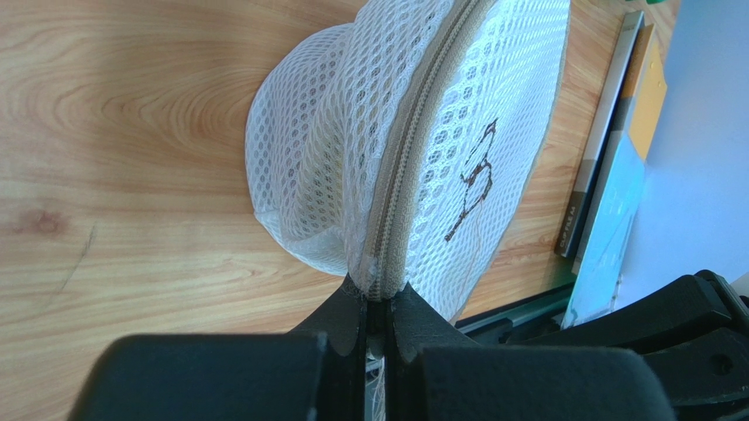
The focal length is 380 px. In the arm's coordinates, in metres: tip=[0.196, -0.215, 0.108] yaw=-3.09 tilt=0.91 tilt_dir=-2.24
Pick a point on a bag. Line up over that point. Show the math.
Bag: at (399, 120)
Going straight down, the gripper lands at: (283, 220)
Error right in the image ≈ -0.021 m, after correcting for the viewing angle (in raw pixels, the point is right of the landing spot)
Error up in the image ≈ 0.054 m
Image right, in the arm's axes = (cos(yaw), sin(yaw)) = (cos(-3.09), sin(-3.09)) = (-0.999, -0.052)
Image up, in the arm's axes = (-sin(yaw), cos(yaw)) = (0.052, -0.999)
Move = error right × image right + error up × image up = -0.021 × (-0.999, -0.052) + 0.054 × (0.052, -0.999) = (0.024, -0.053) m
New position = tip + move = (0.196, -0.215) + (0.024, -0.053) = (0.220, -0.268) m
Distance to move = √(0.024² + (-0.053)²) = 0.058 m
Already lined up (within 0.02 m)? 0.058 ≥ 0.02, so no
